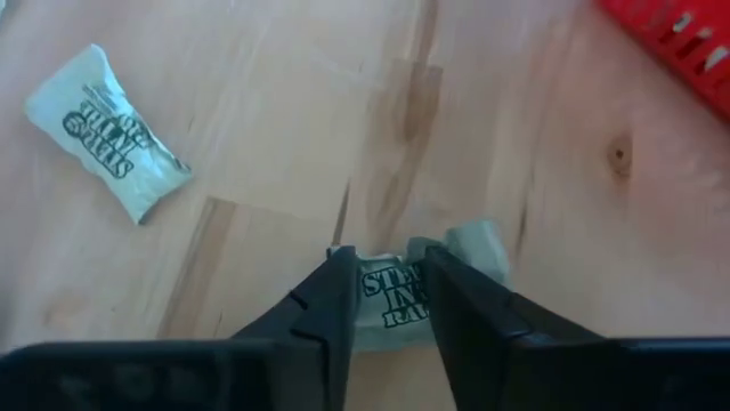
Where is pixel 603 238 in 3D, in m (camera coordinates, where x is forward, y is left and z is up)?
(0.112, -0.074, -0.011)

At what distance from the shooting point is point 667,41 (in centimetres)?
11.9

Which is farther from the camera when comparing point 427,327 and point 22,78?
point 22,78

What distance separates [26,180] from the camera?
0.12 m

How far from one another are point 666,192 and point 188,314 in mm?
152

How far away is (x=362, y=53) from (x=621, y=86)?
0.294 ft

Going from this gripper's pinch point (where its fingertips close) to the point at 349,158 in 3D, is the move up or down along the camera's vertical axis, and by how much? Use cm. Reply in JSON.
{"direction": "up", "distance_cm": 3.3}

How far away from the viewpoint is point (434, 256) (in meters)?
0.10

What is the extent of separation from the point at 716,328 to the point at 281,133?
0.14 meters

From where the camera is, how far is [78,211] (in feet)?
0.39

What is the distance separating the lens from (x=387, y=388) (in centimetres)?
10.3

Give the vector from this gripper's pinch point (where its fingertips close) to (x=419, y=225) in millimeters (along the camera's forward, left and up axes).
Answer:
(6, -7, 12)

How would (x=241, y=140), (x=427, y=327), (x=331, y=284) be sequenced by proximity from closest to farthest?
(x=331, y=284) → (x=427, y=327) → (x=241, y=140)

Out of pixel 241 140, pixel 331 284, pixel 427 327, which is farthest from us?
pixel 241 140

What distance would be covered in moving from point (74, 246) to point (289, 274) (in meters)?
0.07

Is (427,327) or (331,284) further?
(427,327)

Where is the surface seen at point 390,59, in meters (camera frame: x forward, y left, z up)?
(0.131, -0.010, 0.050)

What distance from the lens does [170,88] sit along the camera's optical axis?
0.426ft

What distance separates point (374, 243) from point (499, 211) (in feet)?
0.13

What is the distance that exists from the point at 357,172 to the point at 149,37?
0.09 meters

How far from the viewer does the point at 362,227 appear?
0.378 feet

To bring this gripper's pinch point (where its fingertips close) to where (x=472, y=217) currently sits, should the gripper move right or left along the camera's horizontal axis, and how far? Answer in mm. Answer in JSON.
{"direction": "right", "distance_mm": 24}

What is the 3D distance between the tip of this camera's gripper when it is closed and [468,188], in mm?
34

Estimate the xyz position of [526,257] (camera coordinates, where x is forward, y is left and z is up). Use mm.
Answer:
(111, -49, -16)

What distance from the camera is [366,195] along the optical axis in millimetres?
118

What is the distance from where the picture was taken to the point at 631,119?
12.2cm

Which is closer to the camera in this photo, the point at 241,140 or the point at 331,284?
the point at 331,284
